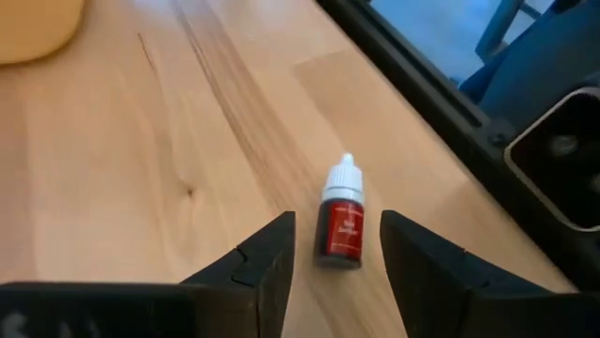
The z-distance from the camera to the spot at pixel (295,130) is 16 cm.
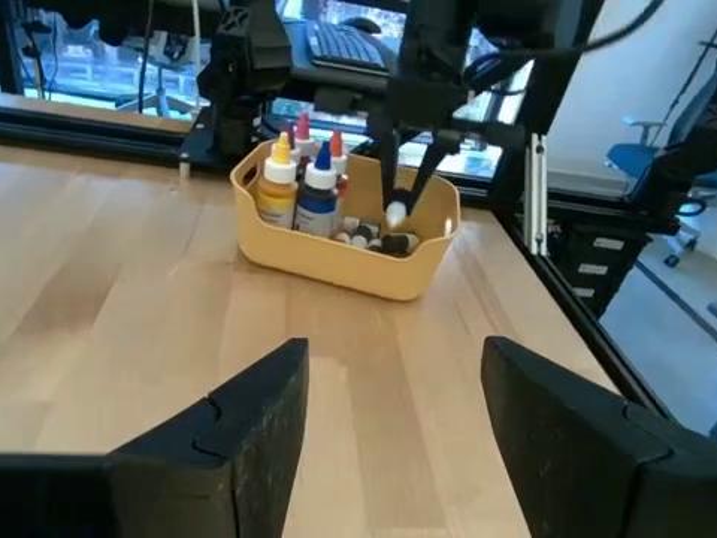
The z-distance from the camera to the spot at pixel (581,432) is 7 cm.
